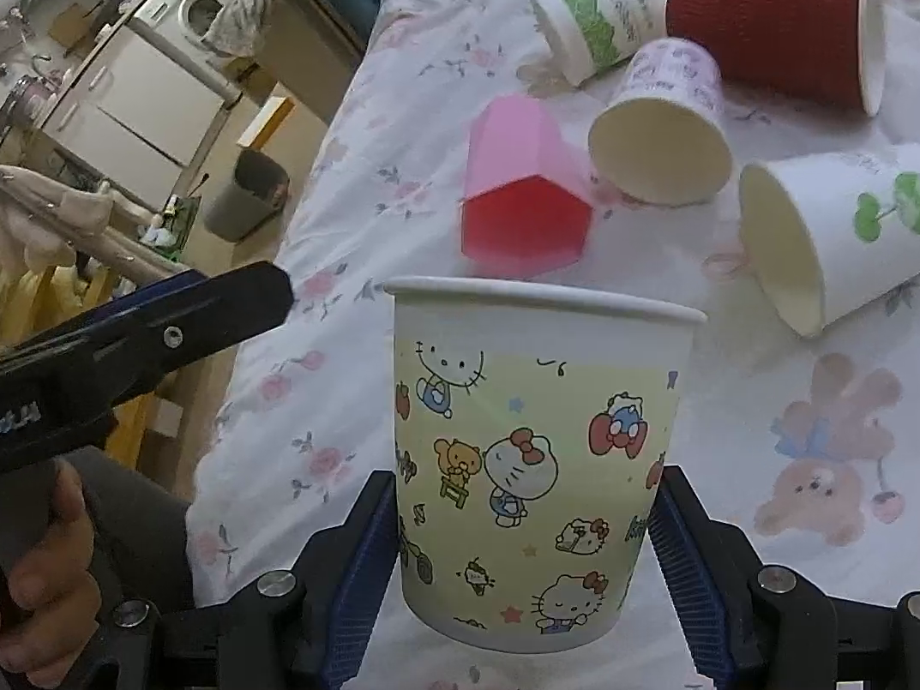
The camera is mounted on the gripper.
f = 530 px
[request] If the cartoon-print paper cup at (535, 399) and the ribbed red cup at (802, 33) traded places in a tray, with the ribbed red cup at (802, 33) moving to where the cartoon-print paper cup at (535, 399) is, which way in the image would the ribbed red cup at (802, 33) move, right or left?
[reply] left
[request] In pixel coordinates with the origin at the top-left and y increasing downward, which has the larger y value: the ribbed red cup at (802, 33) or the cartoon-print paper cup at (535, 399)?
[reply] the cartoon-print paper cup
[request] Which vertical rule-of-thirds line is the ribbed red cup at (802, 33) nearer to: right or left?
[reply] right
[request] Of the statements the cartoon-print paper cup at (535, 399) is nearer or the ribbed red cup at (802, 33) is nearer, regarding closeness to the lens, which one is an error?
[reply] the ribbed red cup is nearer
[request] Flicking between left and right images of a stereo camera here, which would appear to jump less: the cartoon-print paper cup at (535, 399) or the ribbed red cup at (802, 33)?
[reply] the ribbed red cup
